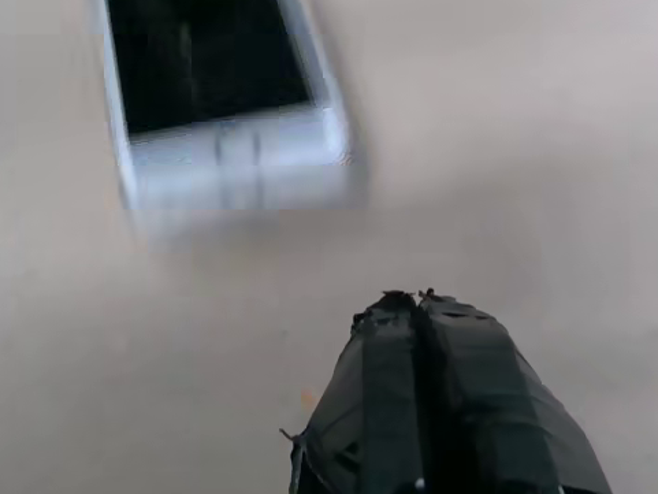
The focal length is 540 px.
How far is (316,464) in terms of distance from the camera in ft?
0.20

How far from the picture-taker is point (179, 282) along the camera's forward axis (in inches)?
5.05

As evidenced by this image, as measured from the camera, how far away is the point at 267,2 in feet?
0.50

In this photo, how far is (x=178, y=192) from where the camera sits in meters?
0.14

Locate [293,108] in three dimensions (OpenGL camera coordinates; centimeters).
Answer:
(-0.9, 3.5, -14.0)

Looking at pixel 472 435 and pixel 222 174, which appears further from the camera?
pixel 222 174

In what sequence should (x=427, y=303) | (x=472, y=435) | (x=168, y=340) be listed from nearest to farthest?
1. (x=472, y=435)
2. (x=427, y=303)
3. (x=168, y=340)

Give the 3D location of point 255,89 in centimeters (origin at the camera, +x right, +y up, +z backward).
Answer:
(-1.9, 4.0, -14.1)

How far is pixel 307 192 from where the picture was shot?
13.8cm

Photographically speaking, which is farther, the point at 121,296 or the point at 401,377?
the point at 121,296

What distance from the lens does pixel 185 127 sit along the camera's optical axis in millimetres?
137

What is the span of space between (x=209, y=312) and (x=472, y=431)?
80 millimetres

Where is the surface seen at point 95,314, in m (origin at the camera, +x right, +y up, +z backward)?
(-0.054, -0.016, -0.128)

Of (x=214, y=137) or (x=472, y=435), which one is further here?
(x=214, y=137)

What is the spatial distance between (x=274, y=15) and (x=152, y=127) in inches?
1.80

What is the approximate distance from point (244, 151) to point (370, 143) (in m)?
0.03

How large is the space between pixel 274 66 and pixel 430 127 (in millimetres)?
44

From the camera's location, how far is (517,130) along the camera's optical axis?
14.8 cm

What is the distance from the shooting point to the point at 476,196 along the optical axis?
0.14 meters

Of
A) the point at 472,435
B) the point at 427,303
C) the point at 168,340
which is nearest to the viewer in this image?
the point at 472,435

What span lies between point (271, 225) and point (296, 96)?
0.03 metres

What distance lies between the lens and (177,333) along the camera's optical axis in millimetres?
124
